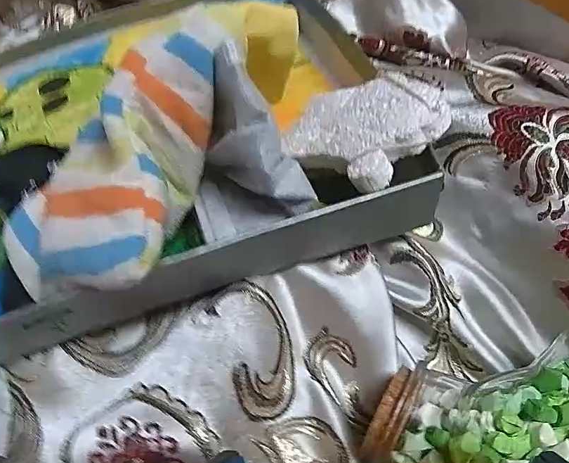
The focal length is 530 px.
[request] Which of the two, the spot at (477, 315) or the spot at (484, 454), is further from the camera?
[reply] the spot at (477, 315)
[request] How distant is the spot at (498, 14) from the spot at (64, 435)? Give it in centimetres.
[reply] about 39.8 cm
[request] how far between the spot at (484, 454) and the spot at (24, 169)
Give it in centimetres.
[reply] about 25.9 cm
